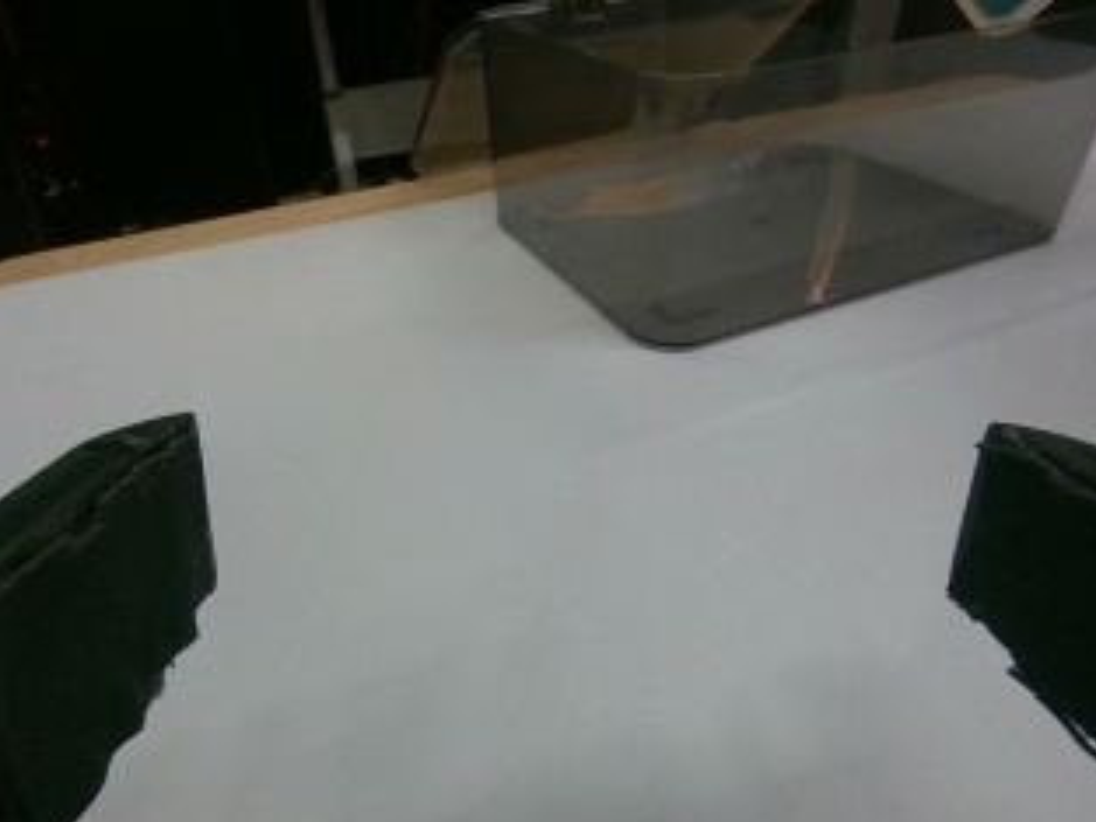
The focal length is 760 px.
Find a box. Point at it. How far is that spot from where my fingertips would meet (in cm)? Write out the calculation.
Where the fingertips would meet: at (576, 470), depth ~ 11.4 cm
Box: at (772, 155), depth ~ 25.8 cm
Forward = object depth - fingertip depth = 25.8 - 11.4 = 14.4 cm
Right of the fingertips ~ 7.9 cm
Down from the fingertips ~ -9.8 cm
Distance = sqrt(forward**2 + right**2 + down**2) = sqrt(14.4**2 + 7.9**2 + (-9.8)**2) = 19.1 cm
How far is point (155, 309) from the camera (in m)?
0.343
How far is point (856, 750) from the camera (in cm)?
16.1
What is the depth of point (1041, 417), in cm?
24.7
